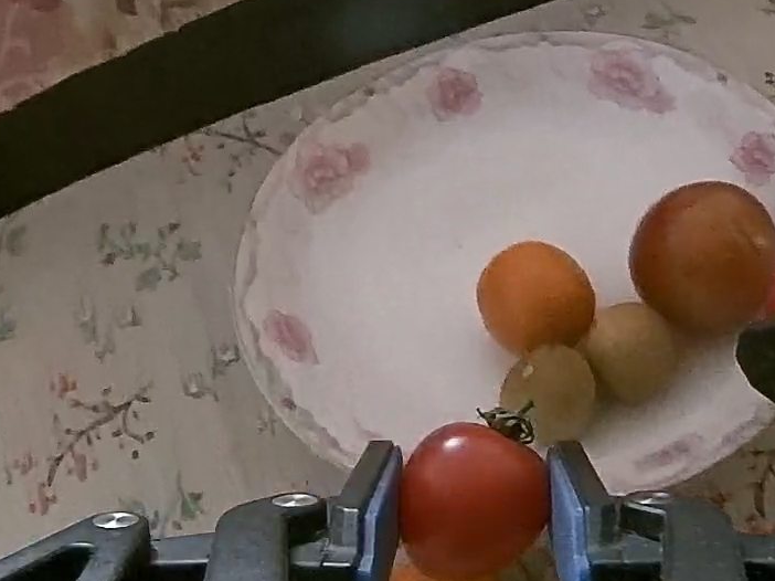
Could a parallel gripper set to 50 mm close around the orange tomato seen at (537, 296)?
yes

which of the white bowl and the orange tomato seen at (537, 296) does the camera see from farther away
The white bowl.

